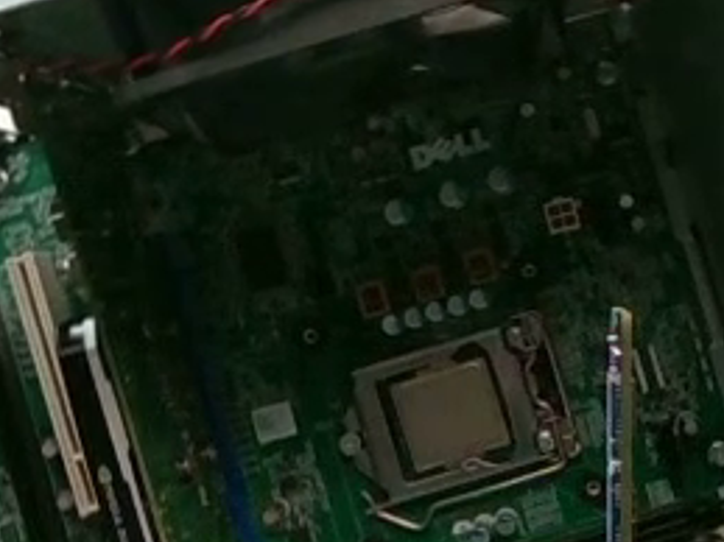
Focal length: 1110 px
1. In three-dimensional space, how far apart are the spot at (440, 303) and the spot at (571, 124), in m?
I'd say 0.073 m.
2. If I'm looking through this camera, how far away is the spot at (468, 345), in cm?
Depth: 36.0 cm.
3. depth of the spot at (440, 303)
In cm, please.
36.6 cm from the camera.
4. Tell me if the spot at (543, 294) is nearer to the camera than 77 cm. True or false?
true
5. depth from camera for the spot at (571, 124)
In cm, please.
The spot at (571, 124) sits about 36.2 cm away.
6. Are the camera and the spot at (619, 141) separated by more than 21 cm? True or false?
true
